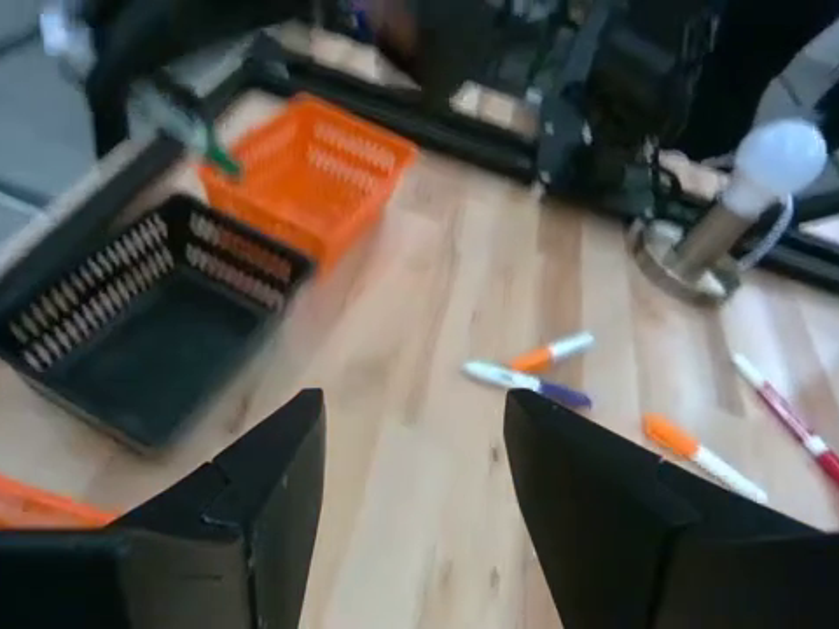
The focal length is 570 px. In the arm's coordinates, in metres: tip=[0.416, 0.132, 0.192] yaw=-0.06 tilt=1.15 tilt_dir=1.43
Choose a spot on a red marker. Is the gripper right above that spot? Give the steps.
Red marker: pixel (832, 465)
Where the gripper would land: below the picture
Gap right in the picture ≈ 0.359 m
Gap up in the picture ≈ 0.146 m
Picture right, in the arm's axes = (cos(yaw), sin(yaw)) = (cos(-0.06), sin(-0.06)) = (0.998, -0.060)
Picture up, in the arm's axes = (-sin(yaw), cos(yaw)) = (0.060, 0.998)
Move = gap right * picture right + gap up * picture up = 0.359 * (0.998, -0.060) + 0.146 * (0.060, 0.998) = (0.367, 0.124) m
Goal = tip + move = (0.416, 0.132) + (0.367, 0.124) = (0.783, 0.256) m
Distance to move = sqrt(0.367^2 + 0.124^2) = 0.387 m
Lined up (within 0.02 m)? 0.387 >= 0.02, so no
